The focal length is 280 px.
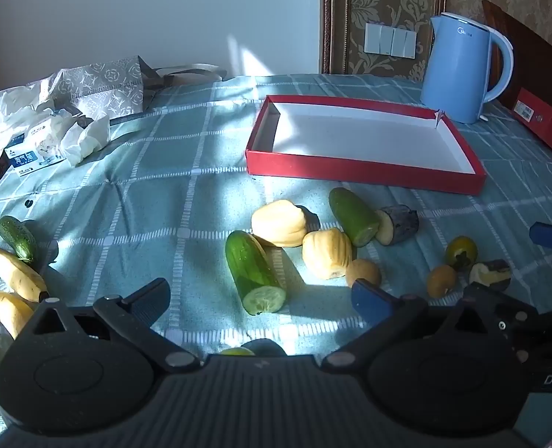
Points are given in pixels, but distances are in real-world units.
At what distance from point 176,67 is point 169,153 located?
290 mm

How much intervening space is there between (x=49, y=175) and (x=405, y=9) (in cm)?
94.9

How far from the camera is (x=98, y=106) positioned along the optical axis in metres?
0.425

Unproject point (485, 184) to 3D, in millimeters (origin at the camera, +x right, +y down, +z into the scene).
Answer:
(320, -56, 326)

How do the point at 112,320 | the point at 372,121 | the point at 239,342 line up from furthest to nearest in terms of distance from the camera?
the point at 372,121, the point at 239,342, the point at 112,320

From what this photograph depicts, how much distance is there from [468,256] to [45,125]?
2.037 feet

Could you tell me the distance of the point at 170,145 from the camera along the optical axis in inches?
15.05

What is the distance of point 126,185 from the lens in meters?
0.318

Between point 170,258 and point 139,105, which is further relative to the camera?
point 139,105

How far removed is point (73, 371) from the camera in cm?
4.5

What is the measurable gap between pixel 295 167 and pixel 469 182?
22.8cm

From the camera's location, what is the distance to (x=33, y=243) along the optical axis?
8.82 inches

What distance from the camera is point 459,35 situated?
0.358 meters

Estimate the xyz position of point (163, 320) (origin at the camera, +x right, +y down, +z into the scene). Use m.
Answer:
(-0.090, 0.079, 0.200)

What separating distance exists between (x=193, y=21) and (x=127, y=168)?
54.4 centimetres

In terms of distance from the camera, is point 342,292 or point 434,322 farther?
point 342,292

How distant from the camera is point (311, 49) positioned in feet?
2.261

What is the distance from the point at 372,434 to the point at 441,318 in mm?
58

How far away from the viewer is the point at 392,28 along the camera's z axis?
0.579 m

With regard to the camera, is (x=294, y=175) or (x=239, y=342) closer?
(x=239, y=342)

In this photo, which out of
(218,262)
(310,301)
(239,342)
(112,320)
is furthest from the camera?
(218,262)

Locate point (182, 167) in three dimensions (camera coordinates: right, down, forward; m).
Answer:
(-0.122, -0.073, 0.339)

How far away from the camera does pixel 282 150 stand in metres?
0.361
